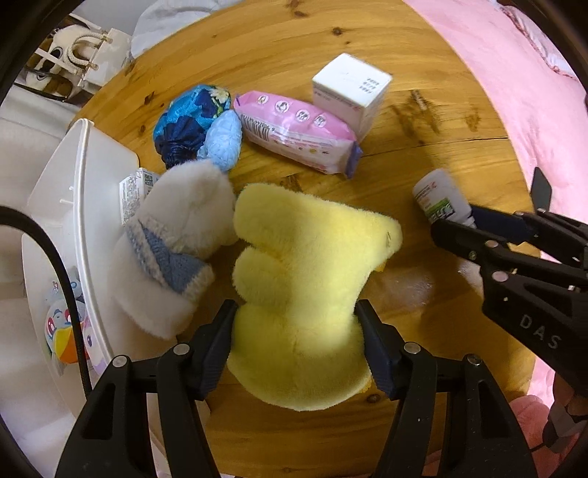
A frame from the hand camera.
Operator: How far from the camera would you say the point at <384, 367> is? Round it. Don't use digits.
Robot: seven centimetres
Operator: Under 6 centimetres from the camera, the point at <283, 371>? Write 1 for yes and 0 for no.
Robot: 0
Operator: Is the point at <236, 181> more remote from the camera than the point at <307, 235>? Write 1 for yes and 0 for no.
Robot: 1
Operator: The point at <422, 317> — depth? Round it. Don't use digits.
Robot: fifteen centimetres
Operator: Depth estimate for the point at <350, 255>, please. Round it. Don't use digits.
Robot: nine centimetres
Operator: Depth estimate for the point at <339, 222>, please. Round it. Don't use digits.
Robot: nine centimetres
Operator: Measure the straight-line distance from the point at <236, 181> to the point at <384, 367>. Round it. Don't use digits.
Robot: seventeen centimetres
